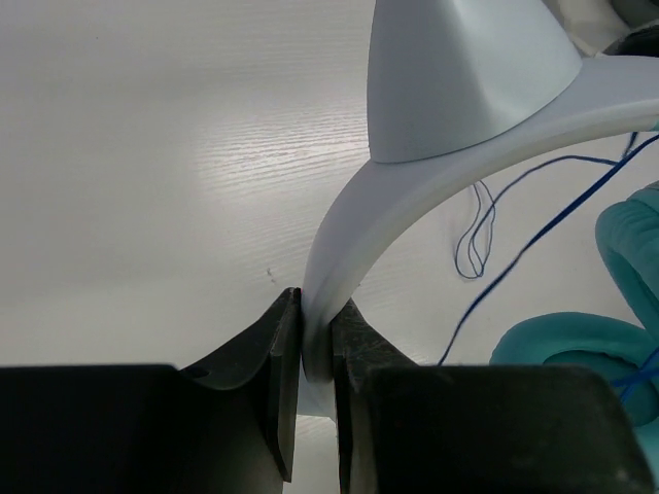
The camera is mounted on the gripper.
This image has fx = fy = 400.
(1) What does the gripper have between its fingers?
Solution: A curved white band, likely a headset's headband
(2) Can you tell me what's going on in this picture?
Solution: A black gripper holds a curved white band that looks like part of a headset, with teal cushions and a thin blue cord nearby, above a pale surface.
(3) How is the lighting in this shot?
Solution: Dim, with a soft glare on the surface
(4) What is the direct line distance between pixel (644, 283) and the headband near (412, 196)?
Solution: about 3.8 inches
